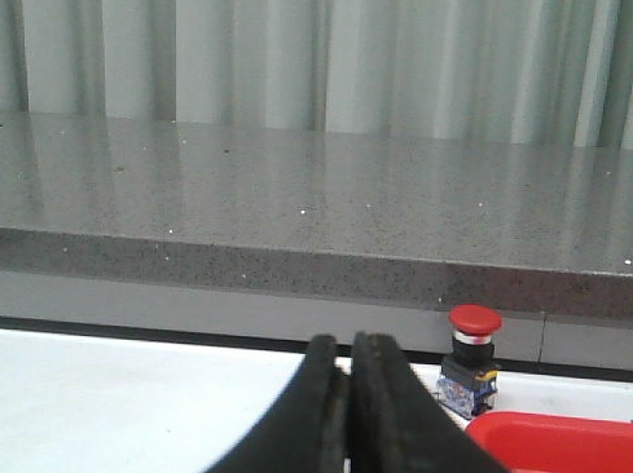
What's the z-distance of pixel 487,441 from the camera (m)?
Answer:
0.408 meters.
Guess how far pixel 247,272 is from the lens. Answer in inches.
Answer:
21.8 inches.
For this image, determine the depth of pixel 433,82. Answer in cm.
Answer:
110.8 centimeters.
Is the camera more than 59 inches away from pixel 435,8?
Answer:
No.
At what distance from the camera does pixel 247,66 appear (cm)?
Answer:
115.1 centimeters.
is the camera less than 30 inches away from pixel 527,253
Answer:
Yes.
